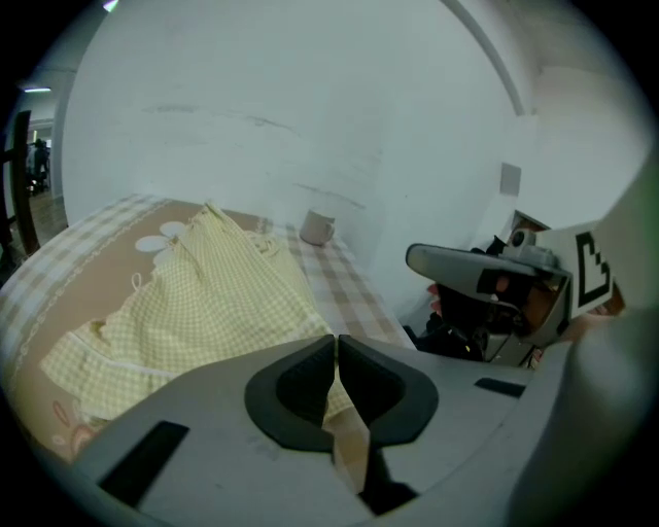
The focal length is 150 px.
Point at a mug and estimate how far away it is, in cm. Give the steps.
Position in the image: (316, 226)
Edge pixels: (303, 224), (332, 235)
Size in the image = sqrt((332 - 303)^2 + (235 - 224)^2) = 31 px
Actual size: about 9.0 cm
Distance from the camera = focal length * actual size / size in the image = 150 * 9.0 / 31 = 43.5 cm
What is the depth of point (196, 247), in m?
0.22
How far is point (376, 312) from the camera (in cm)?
29.3
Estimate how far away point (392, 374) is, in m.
0.06
